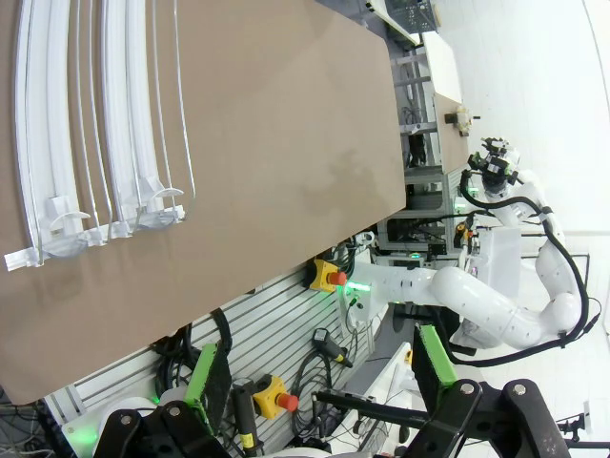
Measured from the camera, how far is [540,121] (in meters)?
3.092

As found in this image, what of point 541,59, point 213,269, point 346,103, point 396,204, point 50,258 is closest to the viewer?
point 50,258

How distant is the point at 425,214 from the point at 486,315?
2026mm

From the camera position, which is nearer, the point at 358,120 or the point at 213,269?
the point at 213,269

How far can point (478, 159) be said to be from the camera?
897mm

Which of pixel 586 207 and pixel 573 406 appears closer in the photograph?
pixel 573 406

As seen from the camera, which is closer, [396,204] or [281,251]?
[281,251]

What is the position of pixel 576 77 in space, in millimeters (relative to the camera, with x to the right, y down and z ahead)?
(2933, -1875, 2672)

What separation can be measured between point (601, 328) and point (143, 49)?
4.401m

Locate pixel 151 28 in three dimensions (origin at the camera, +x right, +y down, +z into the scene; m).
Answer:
(-0.225, -0.306, 0.377)

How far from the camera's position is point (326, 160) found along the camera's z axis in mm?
754

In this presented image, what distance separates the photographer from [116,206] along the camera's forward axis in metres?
0.367

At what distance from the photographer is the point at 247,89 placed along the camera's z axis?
0.543m

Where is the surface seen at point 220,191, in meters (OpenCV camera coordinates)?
(-0.140, -0.085, 0.510)

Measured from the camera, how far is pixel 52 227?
29.8 cm

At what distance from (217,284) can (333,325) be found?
24.27 inches

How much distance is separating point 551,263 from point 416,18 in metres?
1.109

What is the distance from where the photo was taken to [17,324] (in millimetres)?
267

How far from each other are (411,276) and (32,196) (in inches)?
36.94

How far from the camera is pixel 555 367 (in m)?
2.594

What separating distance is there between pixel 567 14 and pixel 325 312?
4331mm

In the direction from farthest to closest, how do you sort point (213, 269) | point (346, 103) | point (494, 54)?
1. point (494, 54)
2. point (346, 103)
3. point (213, 269)

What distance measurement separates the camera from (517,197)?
0.899 meters
